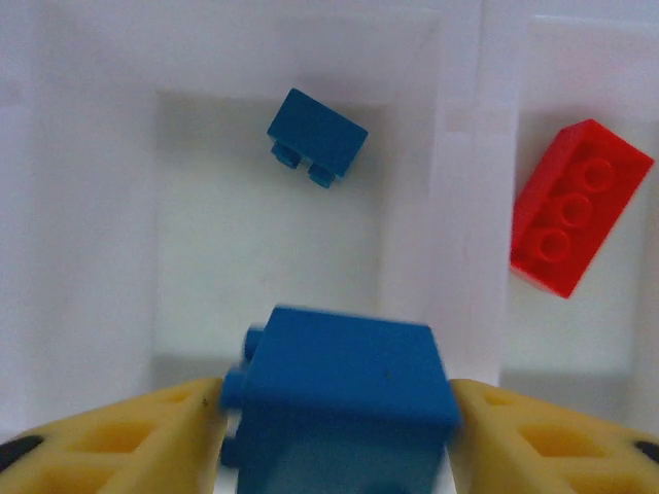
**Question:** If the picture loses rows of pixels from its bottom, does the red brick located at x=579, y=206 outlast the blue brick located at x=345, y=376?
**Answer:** Yes.

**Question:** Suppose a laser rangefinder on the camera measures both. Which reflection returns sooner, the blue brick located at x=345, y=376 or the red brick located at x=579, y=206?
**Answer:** The blue brick.

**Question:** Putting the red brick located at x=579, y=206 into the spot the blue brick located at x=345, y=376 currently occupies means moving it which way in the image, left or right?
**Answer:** Left.

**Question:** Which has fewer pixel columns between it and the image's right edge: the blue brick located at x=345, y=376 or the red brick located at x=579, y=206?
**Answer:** The red brick.

